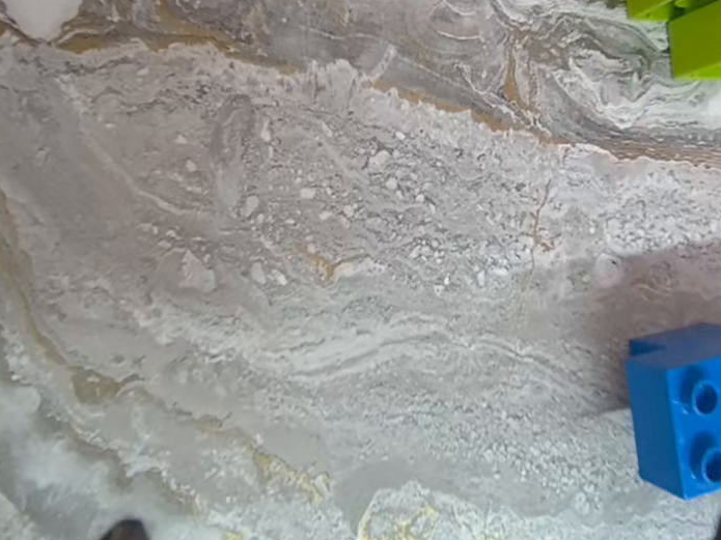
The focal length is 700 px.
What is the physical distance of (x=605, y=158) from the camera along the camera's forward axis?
21.9 centimetres

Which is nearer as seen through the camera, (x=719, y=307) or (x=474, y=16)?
(x=474, y=16)

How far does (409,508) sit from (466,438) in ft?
0.08

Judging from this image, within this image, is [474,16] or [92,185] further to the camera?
[474,16]

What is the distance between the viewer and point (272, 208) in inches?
7.62

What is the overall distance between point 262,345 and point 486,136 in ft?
0.28

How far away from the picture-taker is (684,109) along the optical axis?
22.6cm

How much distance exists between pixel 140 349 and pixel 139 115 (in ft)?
0.18

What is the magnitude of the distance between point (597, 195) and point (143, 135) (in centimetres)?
13.7

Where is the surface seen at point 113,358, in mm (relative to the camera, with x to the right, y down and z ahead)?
(-60, 19, 186)

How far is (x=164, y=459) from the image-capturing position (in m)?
0.19

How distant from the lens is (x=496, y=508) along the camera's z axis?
212 millimetres

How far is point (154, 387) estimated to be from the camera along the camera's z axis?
188 millimetres

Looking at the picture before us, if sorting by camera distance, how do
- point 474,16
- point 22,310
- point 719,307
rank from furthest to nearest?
point 719,307
point 474,16
point 22,310

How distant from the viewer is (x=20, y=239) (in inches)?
7.06

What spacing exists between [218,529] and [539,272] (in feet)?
0.36

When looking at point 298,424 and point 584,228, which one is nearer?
point 298,424

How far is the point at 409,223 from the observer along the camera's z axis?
0.20 meters

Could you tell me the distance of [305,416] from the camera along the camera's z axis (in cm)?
19.8

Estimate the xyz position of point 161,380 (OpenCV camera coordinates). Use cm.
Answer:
(-4.9, 2.4, 18.9)

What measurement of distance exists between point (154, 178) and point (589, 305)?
134 millimetres

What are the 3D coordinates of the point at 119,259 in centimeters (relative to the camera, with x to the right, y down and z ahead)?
(-5.9, -0.4, 18.5)

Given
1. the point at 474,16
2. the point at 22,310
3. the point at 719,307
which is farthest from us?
the point at 719,307
